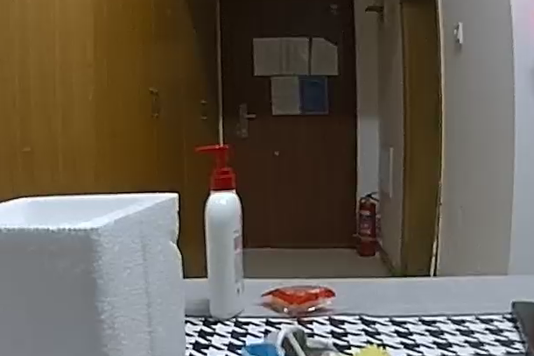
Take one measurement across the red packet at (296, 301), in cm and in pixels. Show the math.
Actual size ≈ 8.8 cm
Edge pixels: (261, 301), (332, 301)
Size in the image = 332 - 261 = 71 px
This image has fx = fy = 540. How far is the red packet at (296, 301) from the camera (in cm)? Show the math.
Depth = focal length * actual size / size in the image = 540 * 8.8 / 71 = 66.9 cm
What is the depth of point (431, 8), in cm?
237.9
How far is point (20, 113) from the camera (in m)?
1.662
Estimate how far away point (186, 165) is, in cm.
298.9
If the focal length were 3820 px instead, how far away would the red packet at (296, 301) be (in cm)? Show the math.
Depth = focal length * actual size / size in the image = 3820 * 8.8 / 71 = 473.5 cm
